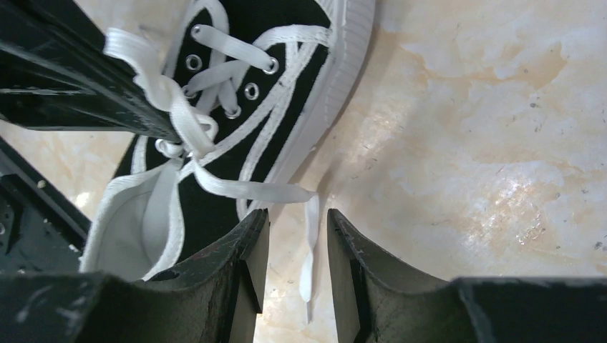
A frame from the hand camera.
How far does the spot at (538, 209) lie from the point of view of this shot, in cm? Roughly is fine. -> 15
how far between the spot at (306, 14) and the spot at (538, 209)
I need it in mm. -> 149
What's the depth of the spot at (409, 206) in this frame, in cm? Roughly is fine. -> 18
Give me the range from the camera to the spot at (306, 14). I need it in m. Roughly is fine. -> 0.14
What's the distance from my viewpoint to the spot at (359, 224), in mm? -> 191
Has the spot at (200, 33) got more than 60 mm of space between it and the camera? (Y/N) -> Y
